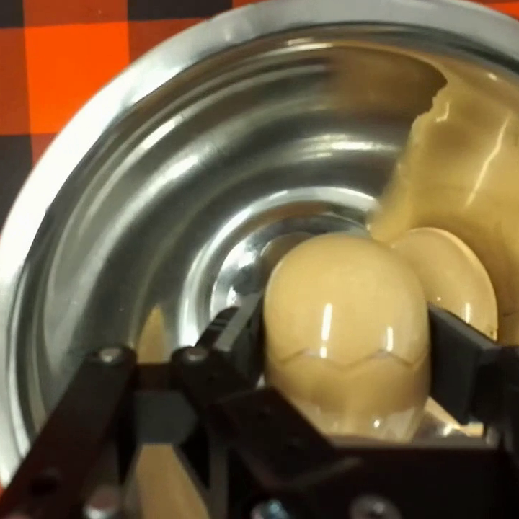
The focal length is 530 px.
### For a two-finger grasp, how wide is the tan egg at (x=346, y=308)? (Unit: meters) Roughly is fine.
0.04 m.

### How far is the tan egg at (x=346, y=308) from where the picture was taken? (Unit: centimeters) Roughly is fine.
14 cm.

